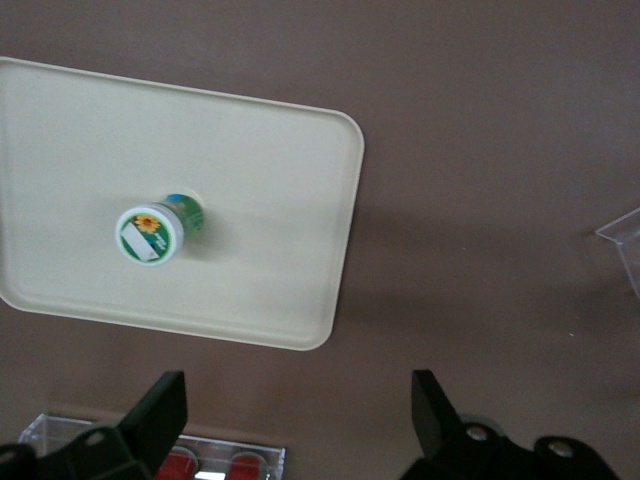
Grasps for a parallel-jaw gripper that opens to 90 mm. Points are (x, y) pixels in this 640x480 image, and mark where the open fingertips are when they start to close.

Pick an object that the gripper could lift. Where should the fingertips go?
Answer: [[136, 194], [183, 261]]

